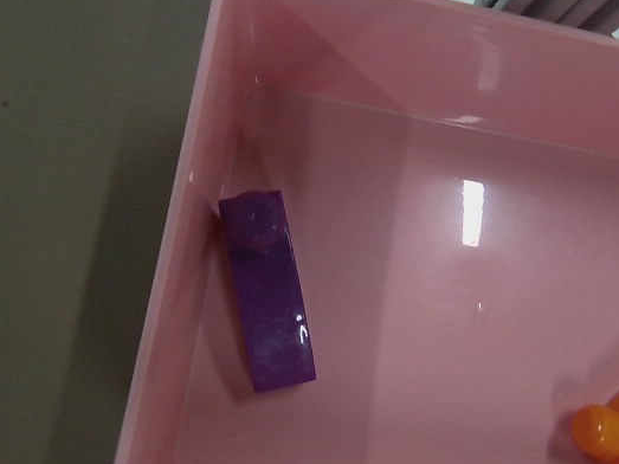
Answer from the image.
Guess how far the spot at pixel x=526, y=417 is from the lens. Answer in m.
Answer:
0.30 m
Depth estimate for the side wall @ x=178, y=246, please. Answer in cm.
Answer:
21 cm
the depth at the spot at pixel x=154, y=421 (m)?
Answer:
0.22 m
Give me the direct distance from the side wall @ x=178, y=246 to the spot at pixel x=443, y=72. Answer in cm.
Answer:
16 cm
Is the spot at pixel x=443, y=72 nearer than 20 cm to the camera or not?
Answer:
No
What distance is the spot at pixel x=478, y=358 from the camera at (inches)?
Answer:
12 in
